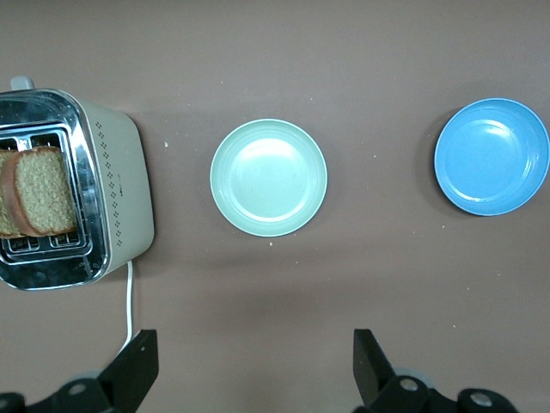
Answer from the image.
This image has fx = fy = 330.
In a 1x2 grid whose cells are indexed by increasing x, which cell contains the toaster, column 0 or column 1? -> column 0
To back off from the toaster, should the gripper head left or right in the camera's view? -> right
